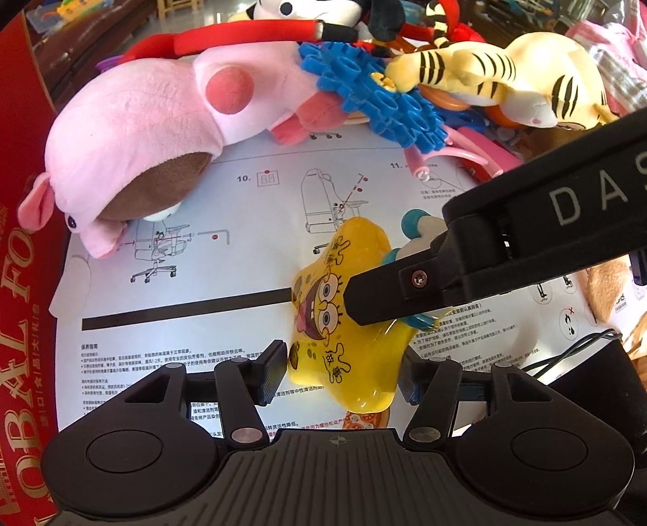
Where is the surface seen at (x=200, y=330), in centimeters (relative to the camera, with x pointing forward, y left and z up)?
(13.8, 6.8, -2.9)

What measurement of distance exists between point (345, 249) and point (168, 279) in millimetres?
101

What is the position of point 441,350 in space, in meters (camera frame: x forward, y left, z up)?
(0.149, -0.055, -0.041)

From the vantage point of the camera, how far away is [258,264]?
0.515 ft

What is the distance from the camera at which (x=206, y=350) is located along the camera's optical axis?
5.31 inches

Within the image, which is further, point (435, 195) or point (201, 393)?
point (435, 195)

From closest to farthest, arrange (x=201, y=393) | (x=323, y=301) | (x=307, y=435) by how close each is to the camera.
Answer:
(x=307, y=435)
(x=201, y=393)
(x=323, y=301)

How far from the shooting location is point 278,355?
0.118m

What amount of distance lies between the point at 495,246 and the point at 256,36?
116mm

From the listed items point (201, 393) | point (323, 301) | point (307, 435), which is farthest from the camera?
point (323, 301)

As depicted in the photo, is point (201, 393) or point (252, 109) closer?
point (201, 393)

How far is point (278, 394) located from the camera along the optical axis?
0.432 ft

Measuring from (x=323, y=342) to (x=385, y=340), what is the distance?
26 millimetres

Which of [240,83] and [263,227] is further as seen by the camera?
[263,227]

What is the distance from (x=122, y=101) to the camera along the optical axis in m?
0.083

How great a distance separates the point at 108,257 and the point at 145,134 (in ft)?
0.305

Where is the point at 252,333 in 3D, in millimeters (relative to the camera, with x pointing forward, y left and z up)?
(142, 41, -29)

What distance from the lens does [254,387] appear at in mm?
94

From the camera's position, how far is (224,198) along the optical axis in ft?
0.559

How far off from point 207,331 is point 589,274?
0.905ft

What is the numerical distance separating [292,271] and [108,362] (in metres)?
0.116

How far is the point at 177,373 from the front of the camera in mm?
82

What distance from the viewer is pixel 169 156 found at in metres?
0.107
